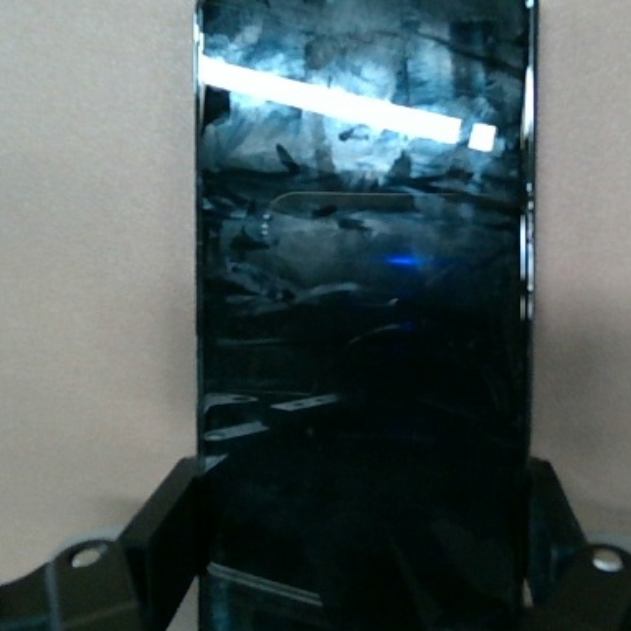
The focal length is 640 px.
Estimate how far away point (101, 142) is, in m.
0.143
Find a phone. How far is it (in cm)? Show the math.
Location: (365, 136)
Opposite edges: (199, 311), (531, 311)
Size in the image = 531 − 199 = 332 px
Physical size ≈ 6.8 cm
Depth = focal length × physical size / size in the image = 640 × 6.8 / 332 = 13.1 cm
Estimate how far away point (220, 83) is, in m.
0.126
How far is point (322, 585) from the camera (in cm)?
13.2
